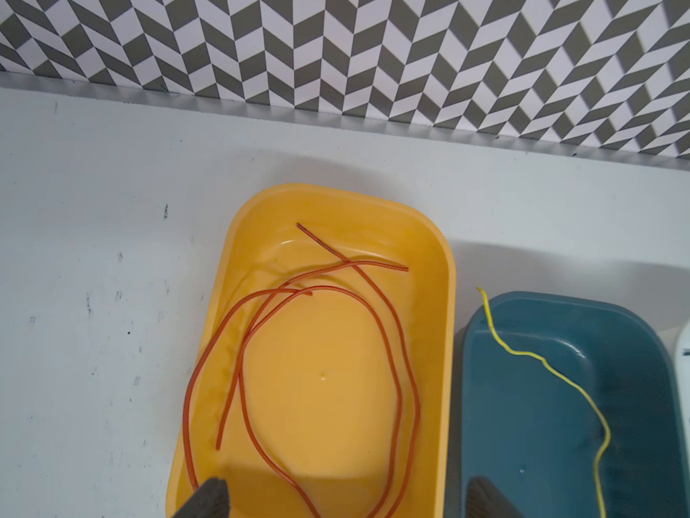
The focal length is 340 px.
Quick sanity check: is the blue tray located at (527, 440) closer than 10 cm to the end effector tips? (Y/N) N
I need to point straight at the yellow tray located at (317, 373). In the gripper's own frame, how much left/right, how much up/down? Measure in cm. Go 1.4 cm to the left and 10.1 cm down.
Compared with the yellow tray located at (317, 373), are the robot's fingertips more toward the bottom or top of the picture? The robot's fingertips are closer to the bottom edge than the yellow tray located at (317, 373).
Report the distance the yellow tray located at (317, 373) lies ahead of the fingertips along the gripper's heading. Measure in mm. The yellow tray located at (317, 373): 177 mm.
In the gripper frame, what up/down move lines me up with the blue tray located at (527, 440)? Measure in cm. The gripper's vertical error to the blue tray located at (527, 440), expressed in its own frame, is 15.2 cm down.
